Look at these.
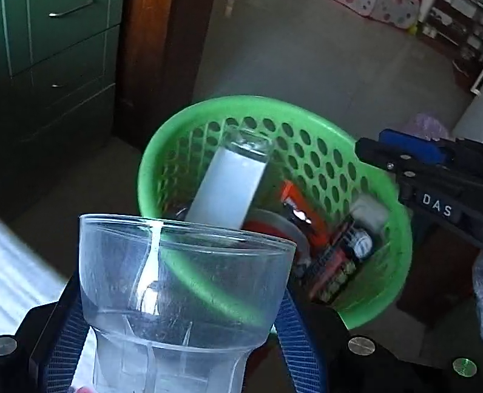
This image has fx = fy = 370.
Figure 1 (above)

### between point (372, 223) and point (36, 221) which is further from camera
point (36, 221)

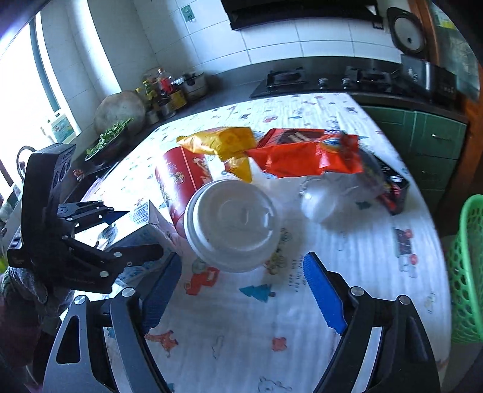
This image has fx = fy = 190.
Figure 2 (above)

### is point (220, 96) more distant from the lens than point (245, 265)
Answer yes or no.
yes

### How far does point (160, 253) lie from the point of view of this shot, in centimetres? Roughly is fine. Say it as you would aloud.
seventeen centimetres

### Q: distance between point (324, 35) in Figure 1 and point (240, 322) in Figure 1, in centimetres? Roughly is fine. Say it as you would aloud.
two hundred eighty-four centimetres

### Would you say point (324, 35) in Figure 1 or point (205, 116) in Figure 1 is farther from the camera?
point (324, 35) in Figure 1

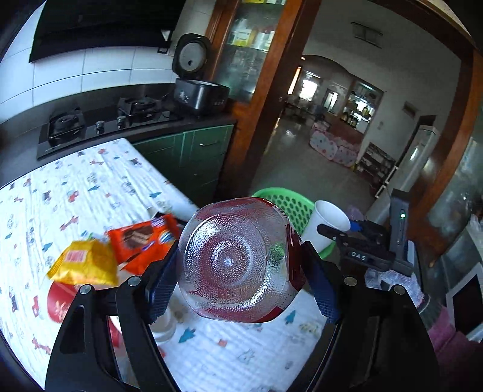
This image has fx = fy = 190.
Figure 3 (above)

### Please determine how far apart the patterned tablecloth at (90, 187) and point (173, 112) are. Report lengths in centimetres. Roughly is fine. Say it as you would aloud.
seventy-two centimetres

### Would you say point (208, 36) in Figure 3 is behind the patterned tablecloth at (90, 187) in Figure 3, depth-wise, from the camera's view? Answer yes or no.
yes

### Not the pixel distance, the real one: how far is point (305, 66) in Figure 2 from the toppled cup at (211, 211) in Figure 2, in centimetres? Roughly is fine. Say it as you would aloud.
one hundred fourteen centimetres

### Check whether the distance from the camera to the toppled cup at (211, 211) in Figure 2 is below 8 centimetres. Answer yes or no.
no

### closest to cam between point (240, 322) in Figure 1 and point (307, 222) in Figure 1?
point (240, 322) in Figure 1

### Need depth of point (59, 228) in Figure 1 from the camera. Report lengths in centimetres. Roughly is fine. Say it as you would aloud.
one hundred four centimetres

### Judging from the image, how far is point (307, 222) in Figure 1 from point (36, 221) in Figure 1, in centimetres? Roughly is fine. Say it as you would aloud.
ninety-two centimetres

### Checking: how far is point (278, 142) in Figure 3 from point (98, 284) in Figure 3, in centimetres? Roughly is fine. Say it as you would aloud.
three hundred forty-five centimetres

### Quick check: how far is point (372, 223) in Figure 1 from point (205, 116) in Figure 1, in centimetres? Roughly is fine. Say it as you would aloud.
twenty-one centimetres

